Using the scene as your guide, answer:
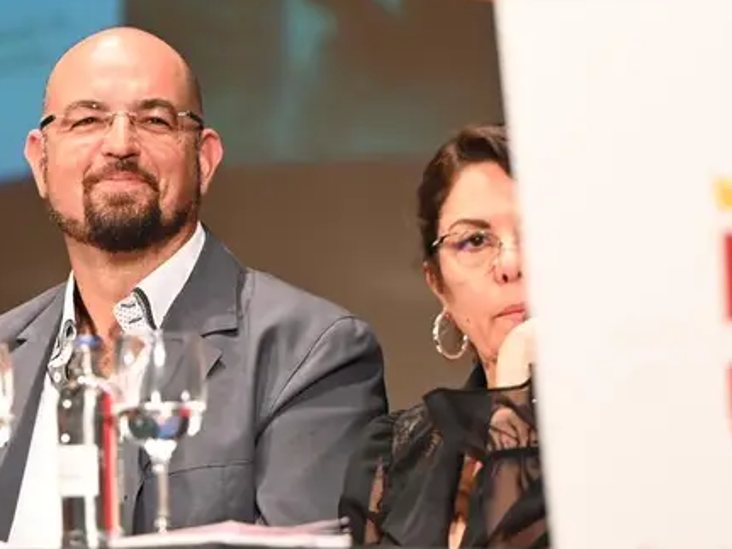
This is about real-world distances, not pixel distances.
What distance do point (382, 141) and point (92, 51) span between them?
7.04 feet

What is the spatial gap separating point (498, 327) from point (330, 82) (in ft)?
8.16

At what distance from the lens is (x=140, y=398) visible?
4.29 meters

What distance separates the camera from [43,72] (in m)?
8.98

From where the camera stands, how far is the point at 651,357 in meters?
2.68

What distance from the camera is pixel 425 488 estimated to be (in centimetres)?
528

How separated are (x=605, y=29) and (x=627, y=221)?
117 mm

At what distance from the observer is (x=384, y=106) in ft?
29.0

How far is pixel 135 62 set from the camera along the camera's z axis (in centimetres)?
675

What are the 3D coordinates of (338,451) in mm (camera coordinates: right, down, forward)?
(-35, 227, 6009)

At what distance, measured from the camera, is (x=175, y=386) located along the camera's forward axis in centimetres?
428

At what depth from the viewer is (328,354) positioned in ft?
20.0

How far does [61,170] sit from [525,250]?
13.3 ft

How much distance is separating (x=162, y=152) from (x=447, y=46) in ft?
7.10

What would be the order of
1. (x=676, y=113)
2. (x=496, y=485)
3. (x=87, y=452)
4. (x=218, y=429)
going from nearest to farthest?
(x=676, y=113) < (x=87, y=452) < (x=496, y=485) < (x=218, y=429)

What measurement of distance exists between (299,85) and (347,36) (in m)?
0.13

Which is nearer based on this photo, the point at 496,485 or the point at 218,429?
the point at 496,485

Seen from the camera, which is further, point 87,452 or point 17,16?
point 17,16

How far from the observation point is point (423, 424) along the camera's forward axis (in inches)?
216

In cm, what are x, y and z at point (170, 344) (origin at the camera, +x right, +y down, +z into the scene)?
(-18, 6, 429)

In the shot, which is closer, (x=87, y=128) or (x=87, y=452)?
(x=87, y=452)

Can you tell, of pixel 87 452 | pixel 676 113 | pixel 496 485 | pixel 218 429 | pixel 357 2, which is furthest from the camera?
pixel 357 2

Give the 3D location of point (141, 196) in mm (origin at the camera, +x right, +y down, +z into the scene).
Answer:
(-319, -111, 6641)
